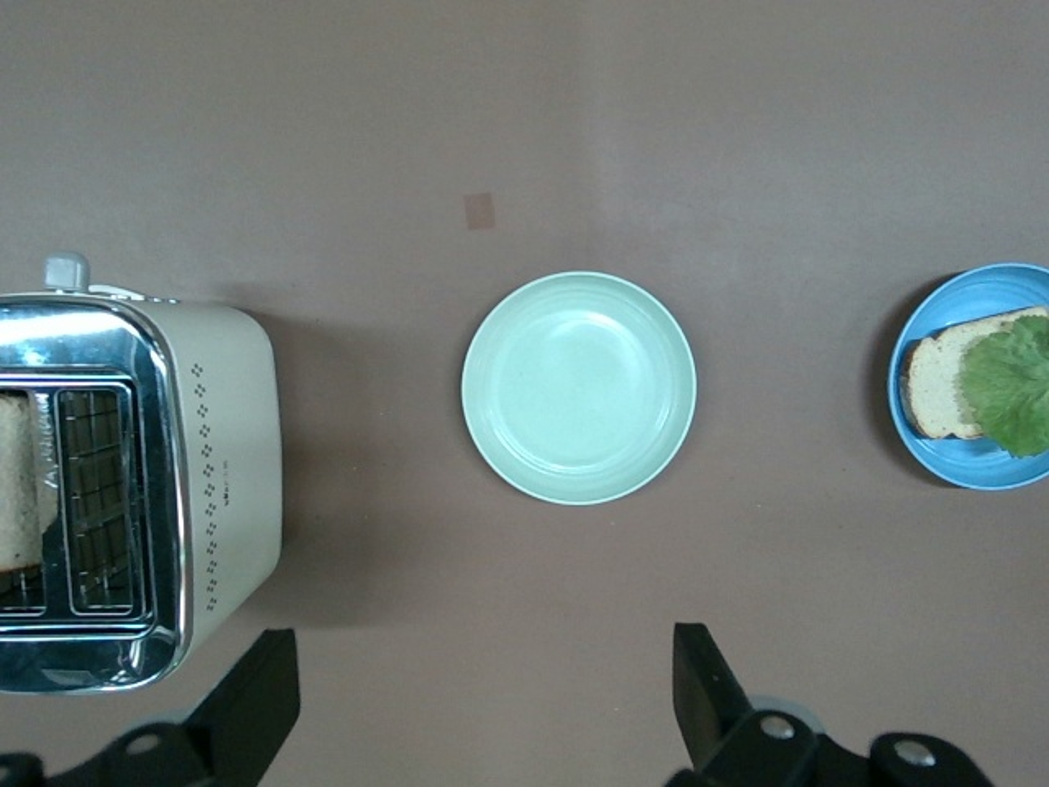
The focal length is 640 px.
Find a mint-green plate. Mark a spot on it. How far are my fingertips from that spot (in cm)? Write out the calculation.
Where the fingertips would meet: at (489, 640), depth ≈ 16.4 cm
Mint-green plate: at (579, 386), depth ≈ 55.6 cm
Ahead = object depth - fingertip depth = 55.6 - 16.4 = 39.2 cm
Right of the fingertips ≈ 5.4 cm
Down from the fingertips ≈ -7.5 cm
Straight-line distance = sqrt(ahead^2 + right^2 + down^2) = sqrt(39.2^2 + 5.4^2 + (-7.5)^2) = 40.3 cm
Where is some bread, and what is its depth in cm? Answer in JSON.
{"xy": [933, 382], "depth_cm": 55.1}
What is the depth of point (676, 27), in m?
0.531
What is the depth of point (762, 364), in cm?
56.5
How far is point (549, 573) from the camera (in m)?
0.581
